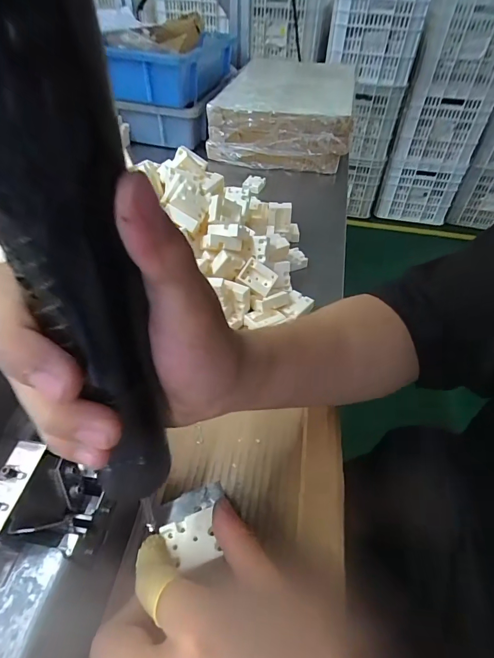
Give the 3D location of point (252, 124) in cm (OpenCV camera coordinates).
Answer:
(0.9, -34.8, 63.7)

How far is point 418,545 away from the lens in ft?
0.969

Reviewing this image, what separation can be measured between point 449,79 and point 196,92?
4.361ft

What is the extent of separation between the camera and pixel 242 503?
0.272 m

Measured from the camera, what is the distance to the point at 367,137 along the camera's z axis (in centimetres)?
177.8

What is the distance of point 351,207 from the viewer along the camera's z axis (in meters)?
2.026

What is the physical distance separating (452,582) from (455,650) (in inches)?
1.55

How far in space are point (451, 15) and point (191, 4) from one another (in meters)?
0.917

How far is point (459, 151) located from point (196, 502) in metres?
2.051

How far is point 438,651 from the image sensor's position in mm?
260

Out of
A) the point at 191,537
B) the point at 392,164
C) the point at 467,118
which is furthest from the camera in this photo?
the point at 392,164

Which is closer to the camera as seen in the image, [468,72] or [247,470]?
[247,470]

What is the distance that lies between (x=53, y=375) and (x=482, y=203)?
234.6cm

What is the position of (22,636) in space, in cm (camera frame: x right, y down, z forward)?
(-9.3, 12.8, 15.6)

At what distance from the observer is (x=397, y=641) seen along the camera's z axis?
0.270 metres

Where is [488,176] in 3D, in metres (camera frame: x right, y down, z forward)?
(1.183, -0.748, 1.841)

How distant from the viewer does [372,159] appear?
186.6cm

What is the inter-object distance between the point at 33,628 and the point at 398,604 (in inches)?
9.97

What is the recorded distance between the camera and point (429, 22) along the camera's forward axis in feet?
4.353

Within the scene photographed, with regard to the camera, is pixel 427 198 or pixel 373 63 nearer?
pixel 373 63

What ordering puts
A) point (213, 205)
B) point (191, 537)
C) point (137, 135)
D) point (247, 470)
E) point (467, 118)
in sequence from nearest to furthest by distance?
point (191, 537)
point (247, 470)
point (213, 205)
point (137, 135)
point (467, 118)

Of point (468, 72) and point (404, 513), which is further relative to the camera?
point (468, 72)

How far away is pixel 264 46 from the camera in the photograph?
4.498 feet
